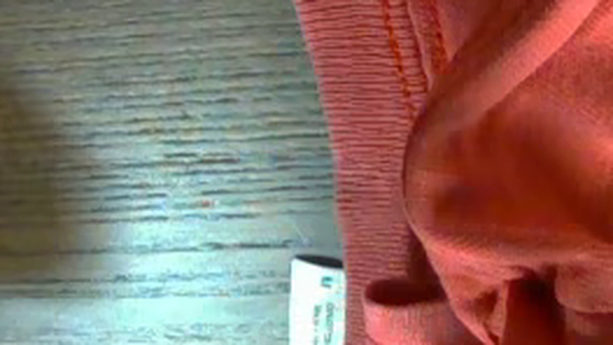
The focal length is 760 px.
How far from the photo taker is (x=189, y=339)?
0.562 ft

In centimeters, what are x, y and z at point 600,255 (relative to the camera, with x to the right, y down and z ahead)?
(4.6, 1.3, 11.3)

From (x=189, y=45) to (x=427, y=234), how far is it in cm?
5.0

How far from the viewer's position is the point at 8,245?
0.558 ft

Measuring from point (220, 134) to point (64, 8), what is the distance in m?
0.032

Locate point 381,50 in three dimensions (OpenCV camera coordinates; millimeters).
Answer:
(12, -19, 117)

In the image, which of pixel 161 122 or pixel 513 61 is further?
pixel 161 122

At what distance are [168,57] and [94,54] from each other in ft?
0.045

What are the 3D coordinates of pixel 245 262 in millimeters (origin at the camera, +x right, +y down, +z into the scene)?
(-11, 18, 155)

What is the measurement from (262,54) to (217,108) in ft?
0.047

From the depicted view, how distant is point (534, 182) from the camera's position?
116 millimetres

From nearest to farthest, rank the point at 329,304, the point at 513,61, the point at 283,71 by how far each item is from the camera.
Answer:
the point at 513,61 < the point at 283,71 < the point at 329,304

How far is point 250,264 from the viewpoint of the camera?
0.506 ft

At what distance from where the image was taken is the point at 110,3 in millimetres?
130

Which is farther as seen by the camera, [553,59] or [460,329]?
[460,329]

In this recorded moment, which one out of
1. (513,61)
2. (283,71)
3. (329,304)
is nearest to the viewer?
(513,61)

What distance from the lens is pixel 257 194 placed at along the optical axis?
14.4 centimetres

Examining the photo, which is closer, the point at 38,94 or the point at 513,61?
the point at 513,61

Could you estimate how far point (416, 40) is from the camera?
0.115 m

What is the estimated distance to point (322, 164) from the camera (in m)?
0.136

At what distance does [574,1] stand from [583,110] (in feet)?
0.063

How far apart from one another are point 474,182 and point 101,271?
0.286ft

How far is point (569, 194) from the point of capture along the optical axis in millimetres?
116
